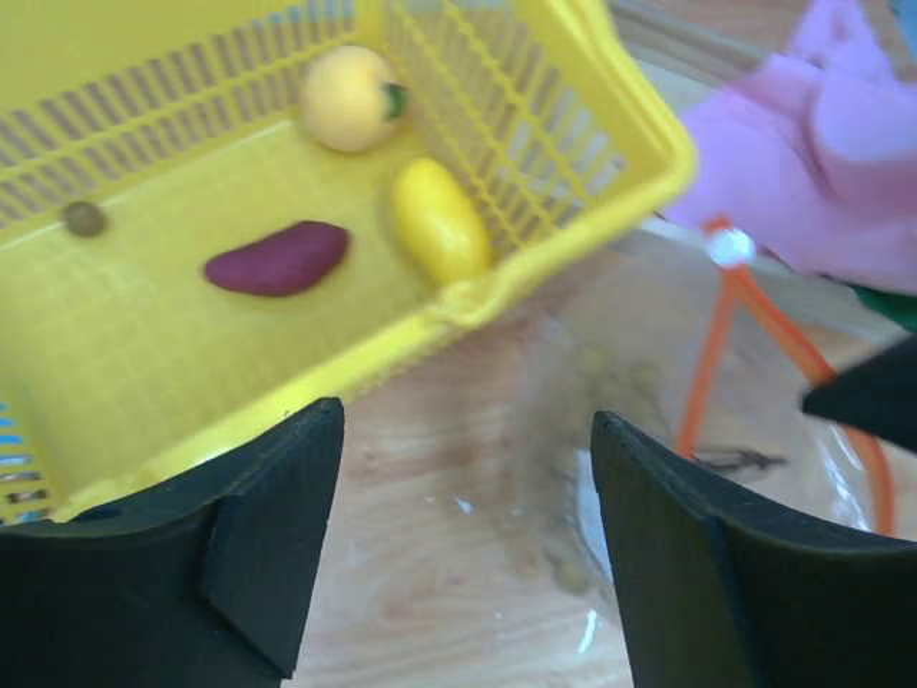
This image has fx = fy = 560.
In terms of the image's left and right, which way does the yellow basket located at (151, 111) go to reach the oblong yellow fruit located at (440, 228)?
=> right
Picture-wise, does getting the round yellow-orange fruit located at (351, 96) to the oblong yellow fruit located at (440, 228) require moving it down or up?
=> down
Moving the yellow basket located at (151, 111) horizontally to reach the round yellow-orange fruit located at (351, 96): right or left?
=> right
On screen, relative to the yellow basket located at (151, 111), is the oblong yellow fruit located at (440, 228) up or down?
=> down
